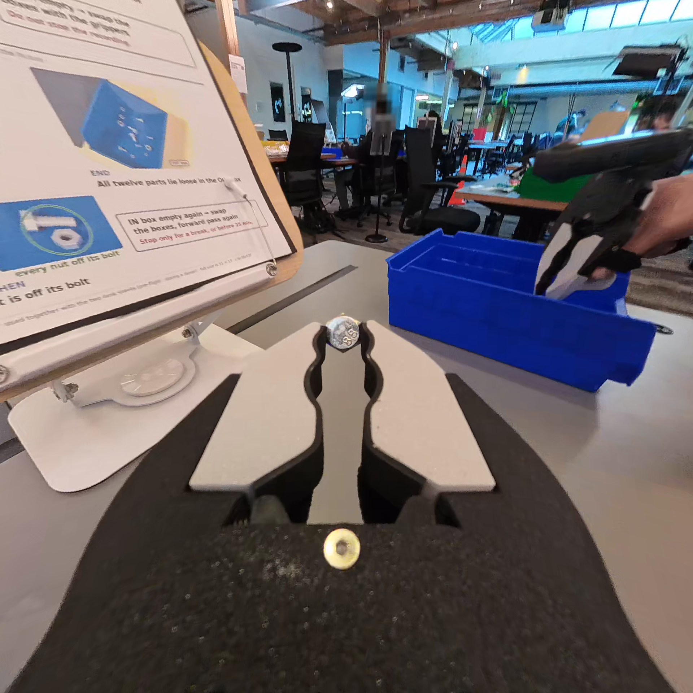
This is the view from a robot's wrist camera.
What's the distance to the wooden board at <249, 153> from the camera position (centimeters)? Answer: Roughly 29.4 cm from the viewpoint.
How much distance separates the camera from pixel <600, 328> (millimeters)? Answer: About 285 mm from the camera.
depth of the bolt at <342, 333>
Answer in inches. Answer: Looks like 5.4 in.
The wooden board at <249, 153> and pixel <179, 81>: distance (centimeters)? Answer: ~7.2 cm
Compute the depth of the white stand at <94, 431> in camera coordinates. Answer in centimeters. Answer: 27.7 cm from the camera.
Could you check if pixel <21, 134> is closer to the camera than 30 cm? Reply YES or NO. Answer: YES
